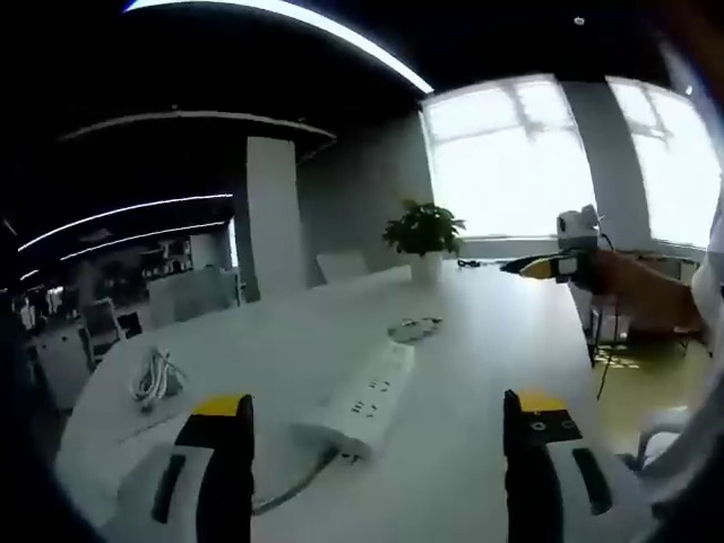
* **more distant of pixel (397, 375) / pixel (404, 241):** pixel (404, 241)
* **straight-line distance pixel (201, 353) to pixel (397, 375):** 0.46 m
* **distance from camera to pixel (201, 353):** 0.44 m
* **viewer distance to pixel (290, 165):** 2.73 m
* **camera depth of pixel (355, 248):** 3.22 m
